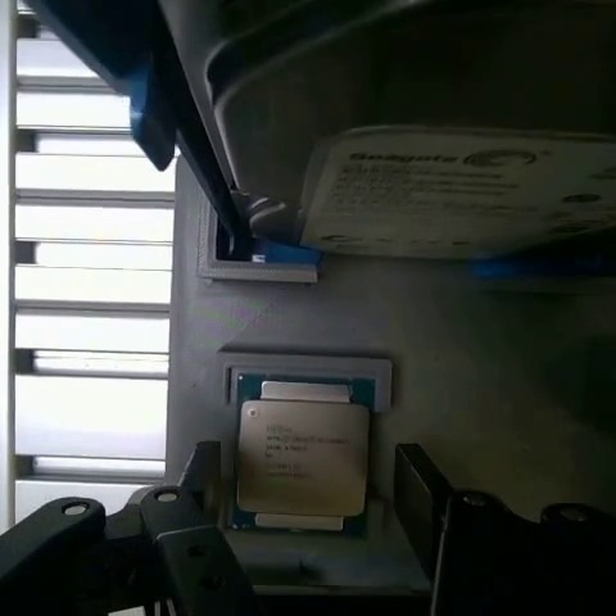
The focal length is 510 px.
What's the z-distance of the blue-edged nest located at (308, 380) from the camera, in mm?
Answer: Approximately 166 mm
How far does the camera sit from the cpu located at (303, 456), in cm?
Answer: Approximately 16.2 cm
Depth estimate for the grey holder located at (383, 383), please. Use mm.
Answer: Approximately 164 mm
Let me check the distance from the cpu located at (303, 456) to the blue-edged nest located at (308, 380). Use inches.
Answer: Approximately 1.0 in
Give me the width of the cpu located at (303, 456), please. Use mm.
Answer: Approximately 43 mm
